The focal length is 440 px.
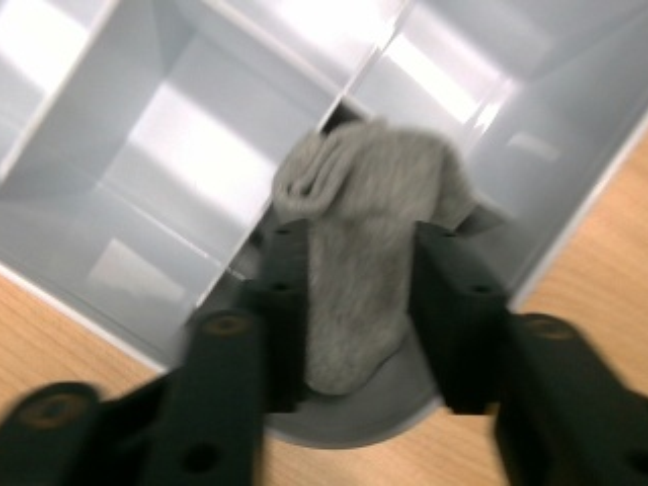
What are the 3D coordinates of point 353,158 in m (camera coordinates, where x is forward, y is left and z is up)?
(0.099, -0.007, 0.019)

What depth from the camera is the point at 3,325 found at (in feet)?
0.570

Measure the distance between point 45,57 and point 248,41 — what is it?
0.076 m

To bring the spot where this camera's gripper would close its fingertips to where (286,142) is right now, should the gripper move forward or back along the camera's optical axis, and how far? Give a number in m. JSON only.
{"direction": "forward", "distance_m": 0.057}

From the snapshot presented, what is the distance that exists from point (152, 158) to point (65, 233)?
51 mm

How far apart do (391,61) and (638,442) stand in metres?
0.153

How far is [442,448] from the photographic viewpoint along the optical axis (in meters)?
0.189

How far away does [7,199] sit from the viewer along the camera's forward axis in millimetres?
122

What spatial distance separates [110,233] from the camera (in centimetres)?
14.8

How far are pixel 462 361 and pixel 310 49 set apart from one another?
13.5cm

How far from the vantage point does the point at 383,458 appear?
0.617 feet

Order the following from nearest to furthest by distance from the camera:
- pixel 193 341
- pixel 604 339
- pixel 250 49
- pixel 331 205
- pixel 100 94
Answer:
pixel 193 341, pixel 331 205, pixel 100 94, pixel 250 49, pixel 604 339

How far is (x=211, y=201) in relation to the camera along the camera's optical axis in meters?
0.171

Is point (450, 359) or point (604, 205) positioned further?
point (604, 205)

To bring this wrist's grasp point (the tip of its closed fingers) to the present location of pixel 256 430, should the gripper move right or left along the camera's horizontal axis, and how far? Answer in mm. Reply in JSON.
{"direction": "left", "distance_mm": 17}

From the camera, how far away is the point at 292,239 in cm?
9.1

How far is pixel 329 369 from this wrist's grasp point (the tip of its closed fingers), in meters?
0.026

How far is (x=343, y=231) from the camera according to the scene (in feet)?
0.336

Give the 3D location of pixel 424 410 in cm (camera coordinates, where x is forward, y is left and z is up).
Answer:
(10.2, -2.3, -3.9)

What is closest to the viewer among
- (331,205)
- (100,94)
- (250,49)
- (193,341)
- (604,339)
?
(193,341)

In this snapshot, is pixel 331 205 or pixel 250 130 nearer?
pixel 331 205

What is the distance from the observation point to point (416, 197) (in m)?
0.102

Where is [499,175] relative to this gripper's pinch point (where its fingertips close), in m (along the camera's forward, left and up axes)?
(0.037, -0.051, 0.032)

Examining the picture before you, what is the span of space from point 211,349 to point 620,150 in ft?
0.321

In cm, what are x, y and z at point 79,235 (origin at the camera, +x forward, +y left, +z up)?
(13.3, 7.4, 0.2)

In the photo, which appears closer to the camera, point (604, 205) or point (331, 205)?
point (331, 205)

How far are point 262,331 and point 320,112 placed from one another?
0.392 ft
